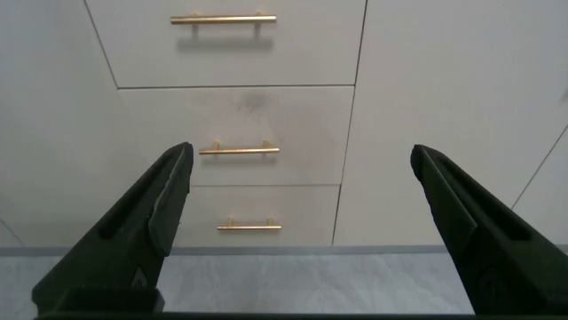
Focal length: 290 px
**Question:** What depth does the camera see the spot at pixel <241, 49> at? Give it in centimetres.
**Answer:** 43 centimetres.

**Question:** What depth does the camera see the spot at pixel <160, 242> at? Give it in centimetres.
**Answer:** 10 centimetres.

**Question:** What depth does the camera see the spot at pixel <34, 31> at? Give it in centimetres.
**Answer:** 42 centimetres.

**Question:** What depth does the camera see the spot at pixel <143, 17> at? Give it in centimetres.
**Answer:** 40 centimetres.

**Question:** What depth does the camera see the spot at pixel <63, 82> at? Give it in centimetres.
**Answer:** 47 centimetres.

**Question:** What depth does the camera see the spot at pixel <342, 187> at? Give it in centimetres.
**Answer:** 61 centimetres.

